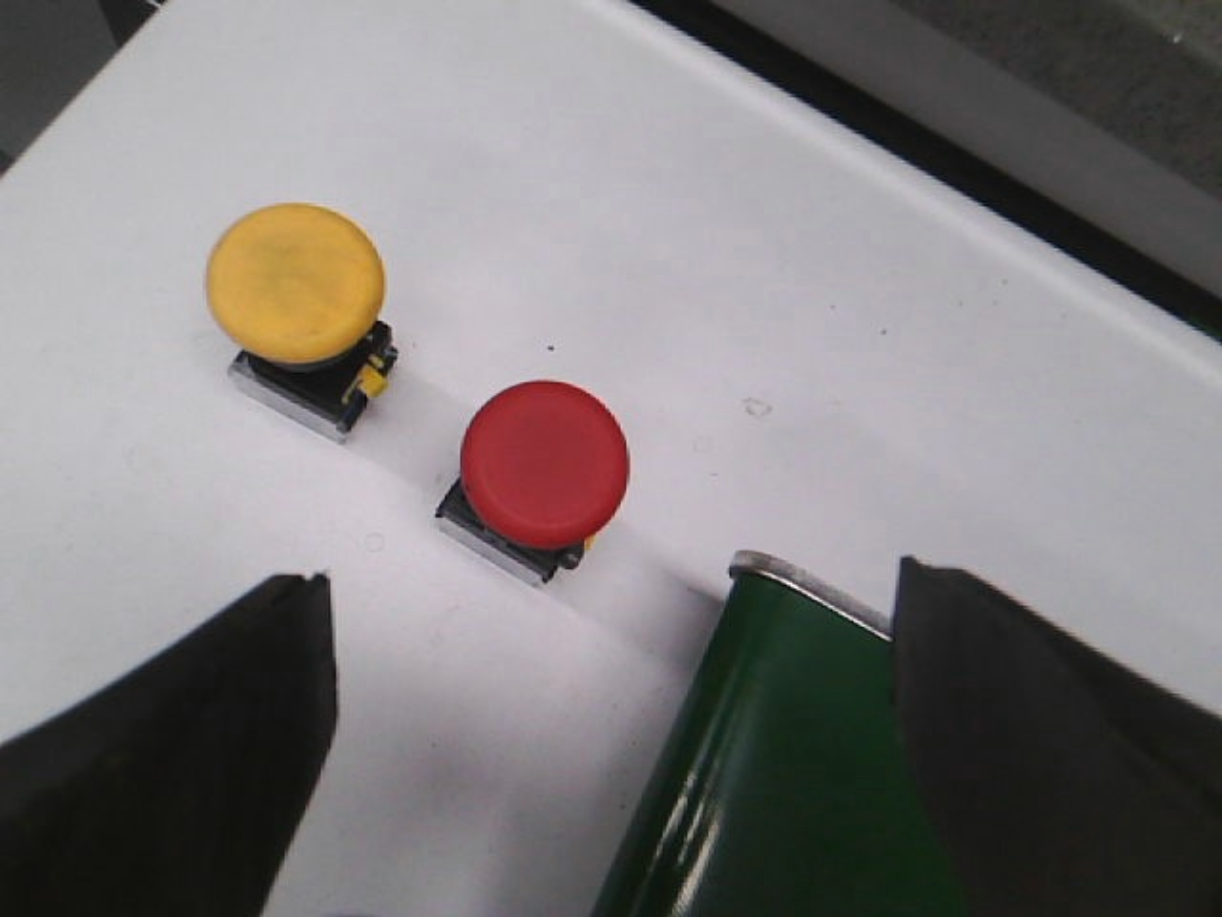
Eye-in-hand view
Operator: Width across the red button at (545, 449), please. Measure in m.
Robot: 0.038 m
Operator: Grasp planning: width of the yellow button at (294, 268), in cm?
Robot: 3.7 cm
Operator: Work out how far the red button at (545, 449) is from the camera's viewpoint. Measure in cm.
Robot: 21.1 cm
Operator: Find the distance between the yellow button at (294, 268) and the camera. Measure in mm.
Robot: 210 mm
